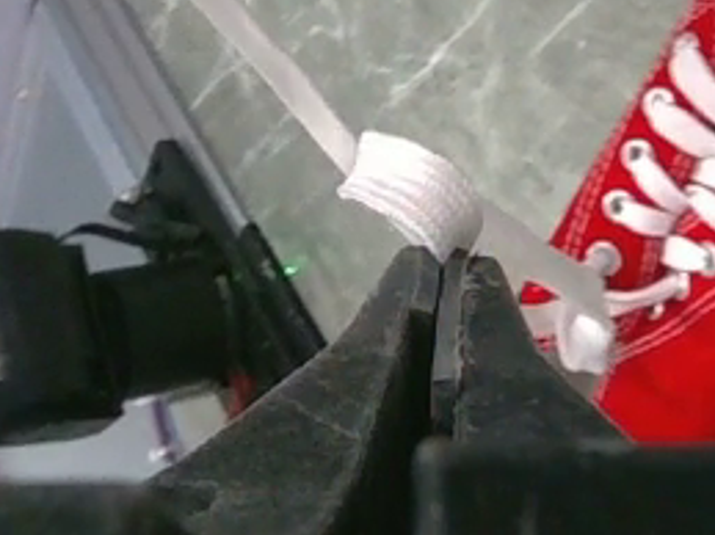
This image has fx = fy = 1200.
Operator: Pick the nearer of pixel (164, 426) and pixel (12, 51).
Robot: Pixel (164, 426).
Operator: Tell me the distance from the viewpoint to pixel (200, 89).
Robot: 62.3 cm.
Operator: Checking: how far is pixel (448, 224) from my camera right now?
Robot: 14.6 cm.
Operator: Distance from pixel (266, 172) to pixel (12, 51)?
Robot: 30.4 cm.
